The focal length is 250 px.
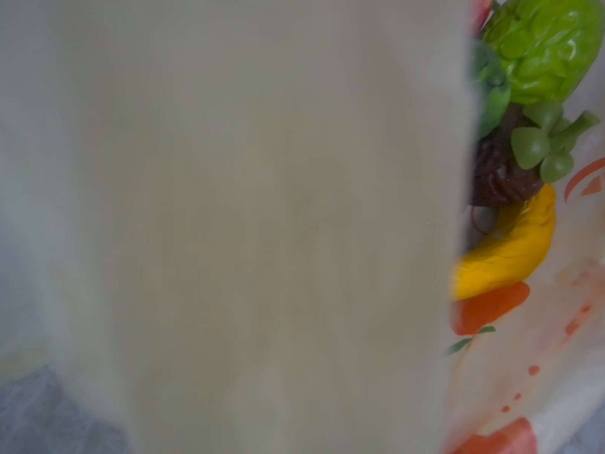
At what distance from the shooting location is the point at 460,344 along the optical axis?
0.508 ft

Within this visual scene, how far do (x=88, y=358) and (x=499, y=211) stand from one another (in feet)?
0.797

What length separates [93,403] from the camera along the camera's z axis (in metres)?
0.116

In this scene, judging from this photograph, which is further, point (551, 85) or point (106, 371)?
point (551, 85)

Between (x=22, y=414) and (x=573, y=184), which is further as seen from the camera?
(x=573, y=184)

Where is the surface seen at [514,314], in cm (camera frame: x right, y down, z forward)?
(14.2, 5.5, 16.3)

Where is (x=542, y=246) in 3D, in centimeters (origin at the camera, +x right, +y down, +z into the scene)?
(14.8, 1.1, 14.9)

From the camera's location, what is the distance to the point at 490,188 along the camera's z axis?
148 millimetres

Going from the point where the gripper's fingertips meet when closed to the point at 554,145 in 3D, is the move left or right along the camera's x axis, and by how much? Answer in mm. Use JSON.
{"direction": "right", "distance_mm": 135}

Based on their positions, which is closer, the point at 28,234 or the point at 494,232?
the point at 28,234

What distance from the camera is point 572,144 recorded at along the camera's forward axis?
13.5 cm

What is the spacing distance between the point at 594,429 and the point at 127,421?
28.6 centimetres

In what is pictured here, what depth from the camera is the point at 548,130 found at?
136 mm

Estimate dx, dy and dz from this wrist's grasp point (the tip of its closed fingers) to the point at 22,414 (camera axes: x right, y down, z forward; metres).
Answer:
(-0.123, 0.022, 0.017)

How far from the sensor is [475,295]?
6.26 inches

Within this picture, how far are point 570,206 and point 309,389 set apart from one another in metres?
0.220

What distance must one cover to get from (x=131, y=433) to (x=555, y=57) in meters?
0.290

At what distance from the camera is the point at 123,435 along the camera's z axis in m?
0.118

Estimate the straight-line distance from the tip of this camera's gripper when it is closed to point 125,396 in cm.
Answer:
9.2

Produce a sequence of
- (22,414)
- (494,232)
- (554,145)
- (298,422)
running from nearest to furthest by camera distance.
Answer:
(298,422), (22,414), (554,145), (494,232)

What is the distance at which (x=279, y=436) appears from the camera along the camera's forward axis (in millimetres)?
62

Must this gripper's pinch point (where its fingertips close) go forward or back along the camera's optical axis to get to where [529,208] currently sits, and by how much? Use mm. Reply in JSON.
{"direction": "forward", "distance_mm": 57}

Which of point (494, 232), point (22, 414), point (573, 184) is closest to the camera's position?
point (22, 414)

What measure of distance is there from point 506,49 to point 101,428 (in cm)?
27.9

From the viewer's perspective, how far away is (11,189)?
0.122 metres

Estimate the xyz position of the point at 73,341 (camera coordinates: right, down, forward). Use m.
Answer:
(-0.103, 0.048, 0.119)
